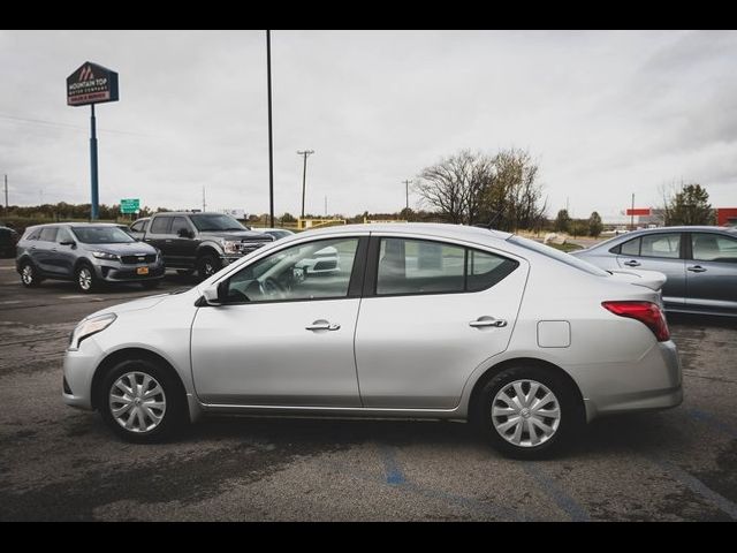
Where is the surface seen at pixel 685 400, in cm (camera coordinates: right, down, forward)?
(278, 109, 552)

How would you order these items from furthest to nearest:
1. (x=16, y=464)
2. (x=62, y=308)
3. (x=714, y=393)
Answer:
(x=62, y=308) → (x=714, y=393) → (x=16, y=464)

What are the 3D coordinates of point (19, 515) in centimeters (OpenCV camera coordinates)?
(-185, 126, 333)

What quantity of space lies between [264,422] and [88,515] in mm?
1798

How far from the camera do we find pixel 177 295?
4633 millimetres

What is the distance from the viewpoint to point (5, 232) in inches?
1222

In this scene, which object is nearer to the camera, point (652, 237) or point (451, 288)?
point (451, 288)

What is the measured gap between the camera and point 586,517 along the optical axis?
10.7ft

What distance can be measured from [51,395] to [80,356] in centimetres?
158

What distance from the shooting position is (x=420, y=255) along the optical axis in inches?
168

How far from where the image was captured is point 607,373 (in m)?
3.94

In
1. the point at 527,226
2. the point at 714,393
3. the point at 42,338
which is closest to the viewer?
the point at 714,393

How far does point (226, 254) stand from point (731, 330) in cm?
1168

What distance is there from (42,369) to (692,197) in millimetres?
53723

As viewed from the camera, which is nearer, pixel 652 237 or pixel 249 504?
pixel 249 504

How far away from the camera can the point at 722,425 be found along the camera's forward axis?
4.79 meters

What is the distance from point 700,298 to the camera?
9125 millimetres

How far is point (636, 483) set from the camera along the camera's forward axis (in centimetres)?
373

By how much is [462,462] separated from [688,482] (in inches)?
52.4

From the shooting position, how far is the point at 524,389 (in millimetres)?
4020

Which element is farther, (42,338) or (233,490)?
(42,338)

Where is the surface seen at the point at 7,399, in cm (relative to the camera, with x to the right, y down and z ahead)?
(-327, 111, 571)

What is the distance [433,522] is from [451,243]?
1.82 metres
